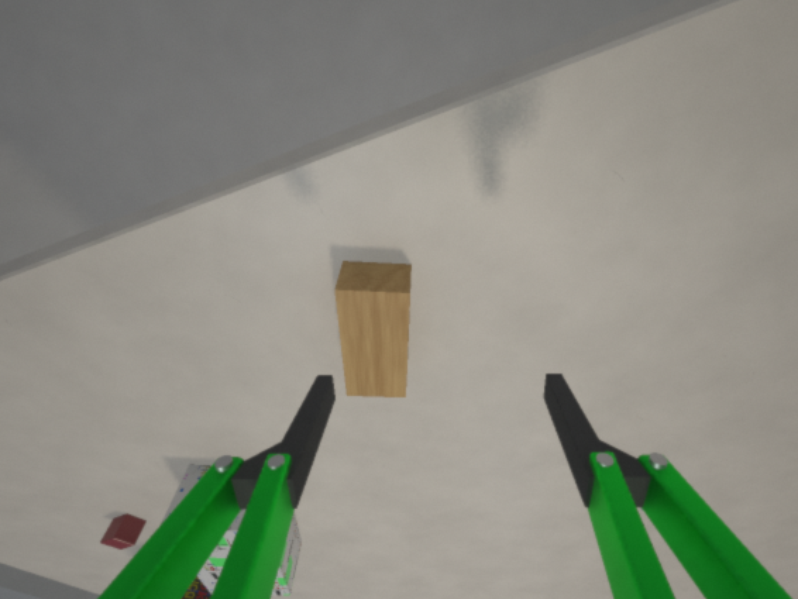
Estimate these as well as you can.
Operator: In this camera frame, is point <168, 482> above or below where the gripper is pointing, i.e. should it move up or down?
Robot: down
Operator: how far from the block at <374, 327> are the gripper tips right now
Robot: 8.2 centimeters
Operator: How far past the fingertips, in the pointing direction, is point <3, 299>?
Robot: 9.3 centimeters
